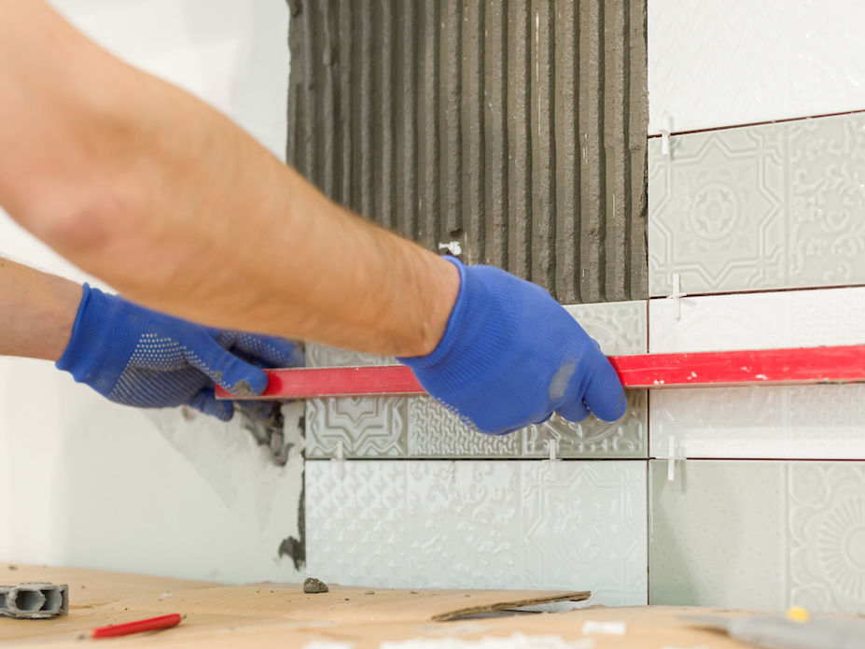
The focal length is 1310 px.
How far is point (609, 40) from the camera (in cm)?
96.8
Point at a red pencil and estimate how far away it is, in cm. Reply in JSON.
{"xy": [135, 627], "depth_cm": 76.4}
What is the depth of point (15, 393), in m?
1.244
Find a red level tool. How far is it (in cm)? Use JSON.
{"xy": [693, 371], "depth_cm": 87.0}
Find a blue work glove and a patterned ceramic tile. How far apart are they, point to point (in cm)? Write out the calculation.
Blue work glove: pixel (167, 357), depth ~ 101.1 cm
Patterned ceramic tile: pixel (465, 443), depth ~ 100.1 cm
Offset across the image ~ 24.0 cm
Depth offset = 101.1 - 100.1 = 1.0 cm
Straight-line distance = sqrt(offset across the image**2 + depth offset**2) = sqrt(24.0**2 + 1.0**2) = 24.0 cm
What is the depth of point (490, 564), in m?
0.986
